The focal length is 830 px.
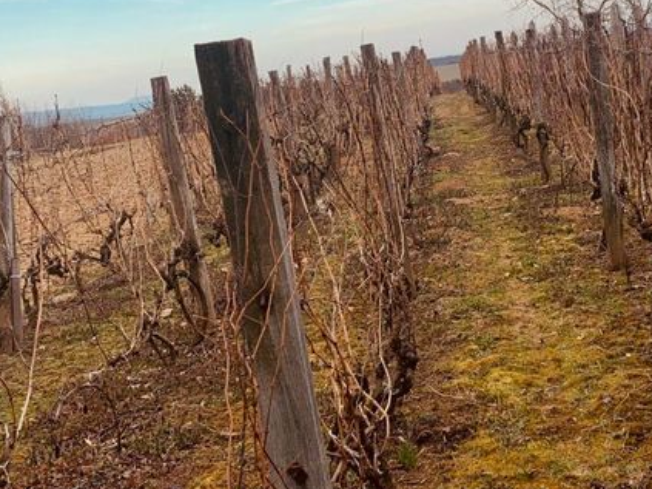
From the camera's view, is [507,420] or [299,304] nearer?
[299,304]

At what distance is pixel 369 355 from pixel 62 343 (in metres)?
5.09

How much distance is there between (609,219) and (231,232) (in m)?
5.36

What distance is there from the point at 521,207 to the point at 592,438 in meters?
6.33

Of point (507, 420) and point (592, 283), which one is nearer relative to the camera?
point (507, 420)

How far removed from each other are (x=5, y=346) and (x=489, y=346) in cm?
446

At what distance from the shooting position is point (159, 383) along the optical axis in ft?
20.9

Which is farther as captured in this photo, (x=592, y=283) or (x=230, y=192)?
(x=592, y=283)

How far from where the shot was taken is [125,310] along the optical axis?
877cm

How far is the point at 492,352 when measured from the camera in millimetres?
5602

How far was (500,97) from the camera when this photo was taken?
62.9ft

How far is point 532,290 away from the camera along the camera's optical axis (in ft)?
22.2

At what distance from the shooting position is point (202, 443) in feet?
16.7

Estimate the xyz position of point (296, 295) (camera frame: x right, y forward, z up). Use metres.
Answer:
(-0.07, 2.11, -0.12)

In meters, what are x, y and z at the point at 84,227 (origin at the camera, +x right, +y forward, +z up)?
(-4.35, 16.04, 0.35)

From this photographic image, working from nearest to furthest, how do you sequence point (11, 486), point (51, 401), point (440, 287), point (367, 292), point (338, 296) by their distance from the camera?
point (338, 296) → point (367, 292) → point (11, 486) → point (51, 401) → point (440, 287)

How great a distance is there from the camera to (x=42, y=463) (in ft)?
17.1

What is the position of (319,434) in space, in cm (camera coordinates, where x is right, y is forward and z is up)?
(-1, 218, -48)

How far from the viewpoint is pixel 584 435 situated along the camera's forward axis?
4194 millimetres

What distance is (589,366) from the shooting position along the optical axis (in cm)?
503

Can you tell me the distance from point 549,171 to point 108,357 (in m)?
7.42

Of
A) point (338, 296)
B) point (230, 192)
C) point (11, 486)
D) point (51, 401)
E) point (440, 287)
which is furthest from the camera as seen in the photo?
point (440, 287)

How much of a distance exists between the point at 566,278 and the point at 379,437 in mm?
3690
